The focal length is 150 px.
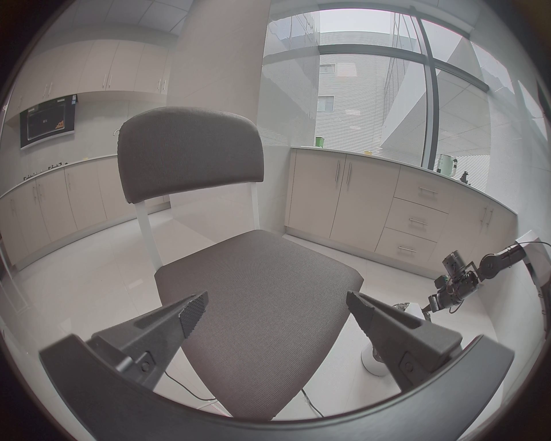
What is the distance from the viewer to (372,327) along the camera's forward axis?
62 millimetres

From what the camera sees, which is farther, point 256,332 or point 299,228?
point 299,228

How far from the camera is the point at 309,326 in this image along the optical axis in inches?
8.10

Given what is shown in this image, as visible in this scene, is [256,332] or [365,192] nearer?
[256,332]

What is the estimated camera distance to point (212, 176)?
34.9 cm

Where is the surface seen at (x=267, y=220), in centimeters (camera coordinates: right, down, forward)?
(-5.5, -0.4, 107.8)

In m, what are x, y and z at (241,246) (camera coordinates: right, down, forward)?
(-0.096, 0.072, 0.413)

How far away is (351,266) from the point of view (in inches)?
40.82

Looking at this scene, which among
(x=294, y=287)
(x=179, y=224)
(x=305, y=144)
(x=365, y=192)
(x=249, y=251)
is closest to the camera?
(x=294, y=287)

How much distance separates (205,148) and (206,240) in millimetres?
1063

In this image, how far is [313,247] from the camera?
1.25 metres

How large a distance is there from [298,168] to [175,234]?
4.189 feet

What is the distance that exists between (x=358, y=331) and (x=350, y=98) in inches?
76.05

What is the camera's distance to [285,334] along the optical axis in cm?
19.1

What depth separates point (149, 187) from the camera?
0.24 m

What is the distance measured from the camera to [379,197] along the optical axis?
2.917 feet

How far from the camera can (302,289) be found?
0.916ft

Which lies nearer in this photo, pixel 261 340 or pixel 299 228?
pixel 261 340

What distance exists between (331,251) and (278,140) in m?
0.96

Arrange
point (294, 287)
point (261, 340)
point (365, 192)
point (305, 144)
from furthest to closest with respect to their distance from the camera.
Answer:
point (305, 144) → point (365, 192) → point (294, 287) → point (261, 340)

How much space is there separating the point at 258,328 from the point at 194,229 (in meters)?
1.35

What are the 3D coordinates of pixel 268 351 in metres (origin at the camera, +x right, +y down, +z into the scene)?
(-0.009, 0.181, 0.164)

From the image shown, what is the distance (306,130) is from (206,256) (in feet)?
4.32
